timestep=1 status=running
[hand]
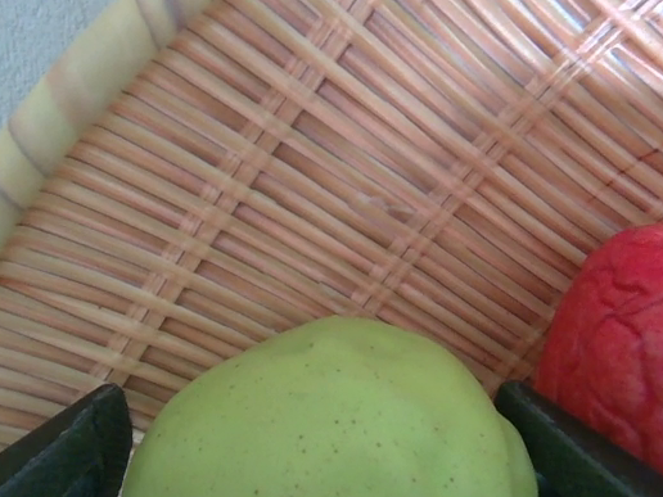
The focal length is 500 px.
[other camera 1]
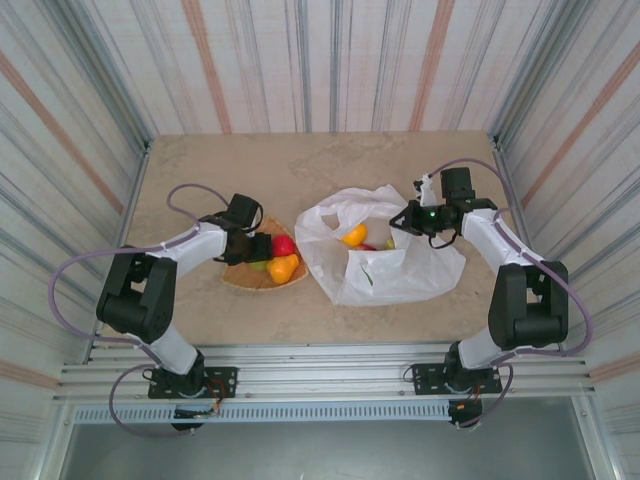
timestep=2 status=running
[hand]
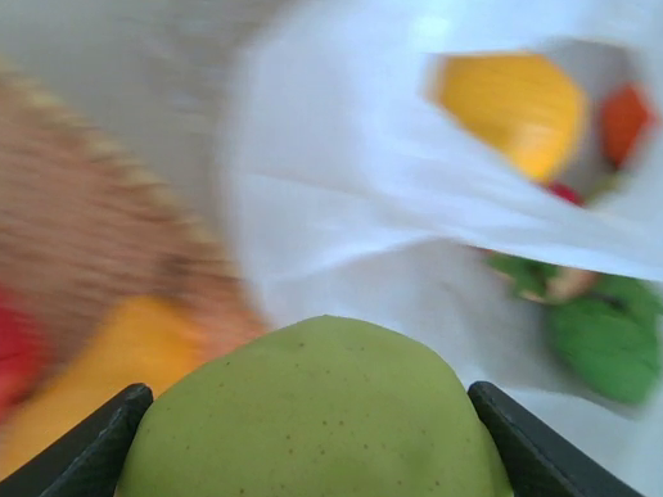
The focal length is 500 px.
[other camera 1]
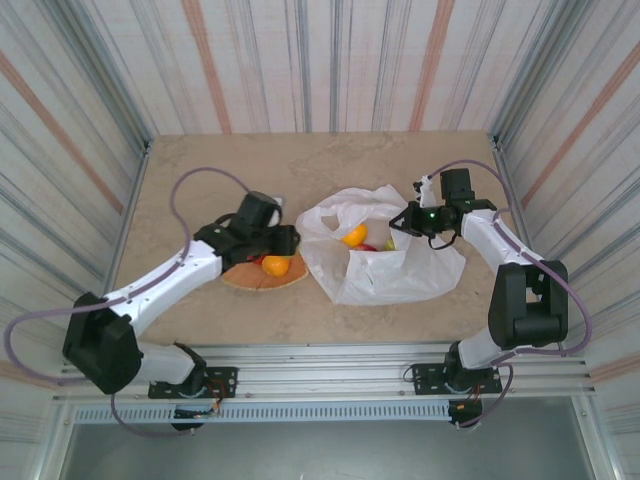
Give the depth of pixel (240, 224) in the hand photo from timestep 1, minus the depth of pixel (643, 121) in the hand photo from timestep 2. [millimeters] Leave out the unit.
-212
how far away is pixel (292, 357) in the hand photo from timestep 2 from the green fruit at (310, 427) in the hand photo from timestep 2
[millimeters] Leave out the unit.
13
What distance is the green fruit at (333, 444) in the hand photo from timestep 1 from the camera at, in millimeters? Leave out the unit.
67
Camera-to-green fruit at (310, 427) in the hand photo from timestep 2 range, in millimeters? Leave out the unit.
74
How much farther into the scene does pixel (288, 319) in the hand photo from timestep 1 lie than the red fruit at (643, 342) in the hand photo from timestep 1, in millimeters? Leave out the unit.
30
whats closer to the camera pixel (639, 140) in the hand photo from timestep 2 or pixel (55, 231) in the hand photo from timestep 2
pixel (55, 231) in the hand photo from timestep 2
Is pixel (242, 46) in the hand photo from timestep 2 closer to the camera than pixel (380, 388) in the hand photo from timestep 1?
no
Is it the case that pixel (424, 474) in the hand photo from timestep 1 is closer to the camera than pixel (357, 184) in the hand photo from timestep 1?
yes
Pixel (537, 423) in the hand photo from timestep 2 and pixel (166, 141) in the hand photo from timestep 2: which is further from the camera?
pixel (166, 141) in the hand photo from timestep 2
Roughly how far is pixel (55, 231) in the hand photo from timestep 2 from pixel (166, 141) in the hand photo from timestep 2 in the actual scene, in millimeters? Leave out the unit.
66
